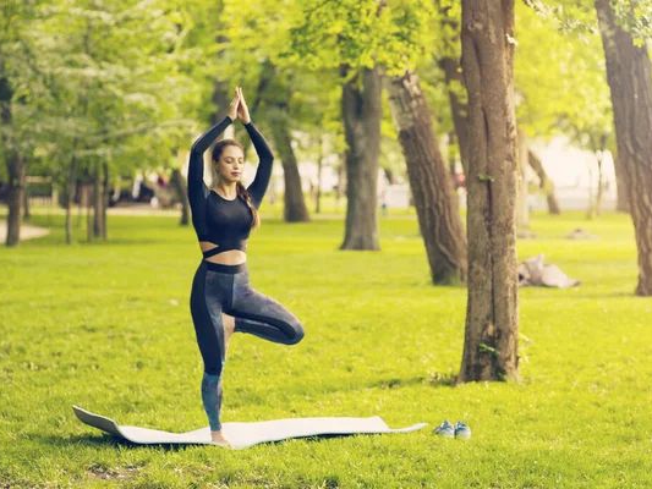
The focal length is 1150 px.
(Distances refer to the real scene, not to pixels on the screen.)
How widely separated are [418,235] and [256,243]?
7544 mm

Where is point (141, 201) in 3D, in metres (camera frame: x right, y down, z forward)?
(-12.13, -2.85, 75.56)

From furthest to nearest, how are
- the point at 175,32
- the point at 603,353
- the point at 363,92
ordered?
1. the point at 175,32
2. the point at 363,92
3. the point at 603,353

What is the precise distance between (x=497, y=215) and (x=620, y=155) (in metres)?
8.50

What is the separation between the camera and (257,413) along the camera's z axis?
10147mm

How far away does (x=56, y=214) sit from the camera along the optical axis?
58.4m

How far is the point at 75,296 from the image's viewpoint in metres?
18.5

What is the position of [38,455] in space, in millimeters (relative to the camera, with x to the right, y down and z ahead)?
(-2049, 1504, 8209)

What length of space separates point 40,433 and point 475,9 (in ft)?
17.9

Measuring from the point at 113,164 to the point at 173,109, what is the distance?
2.45 m

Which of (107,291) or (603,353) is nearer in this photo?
(603,353)

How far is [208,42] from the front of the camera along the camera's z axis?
44.8 metres

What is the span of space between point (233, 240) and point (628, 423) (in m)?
3.95

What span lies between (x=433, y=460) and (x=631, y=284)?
47.0 ft

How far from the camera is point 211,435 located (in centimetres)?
838

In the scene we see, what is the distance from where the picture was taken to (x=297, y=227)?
46670mm

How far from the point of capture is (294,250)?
32386mm

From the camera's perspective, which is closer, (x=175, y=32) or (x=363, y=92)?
(x=363, y=92)

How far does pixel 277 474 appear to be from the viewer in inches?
295

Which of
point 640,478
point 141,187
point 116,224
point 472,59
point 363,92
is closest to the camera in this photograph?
point 640,478

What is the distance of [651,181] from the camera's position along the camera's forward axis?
59.8ft

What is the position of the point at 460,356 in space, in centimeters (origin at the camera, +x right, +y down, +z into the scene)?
(154, 128, 1309)
